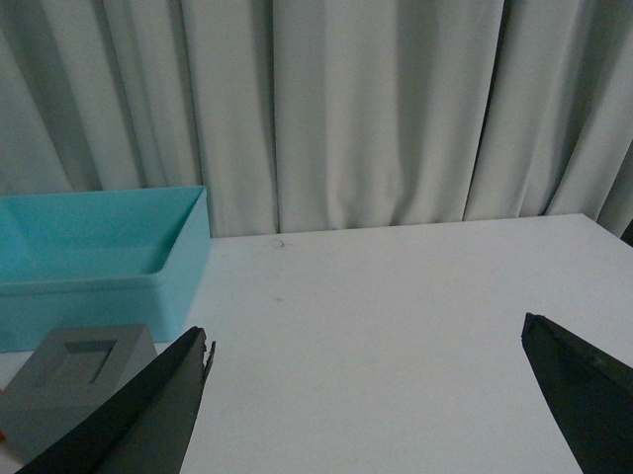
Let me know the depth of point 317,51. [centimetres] 50.9 centimetres
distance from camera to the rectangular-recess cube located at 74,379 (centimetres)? 32.8 centimetres
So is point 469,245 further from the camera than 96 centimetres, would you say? no
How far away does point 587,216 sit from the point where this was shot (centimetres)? 71.7 centimetres
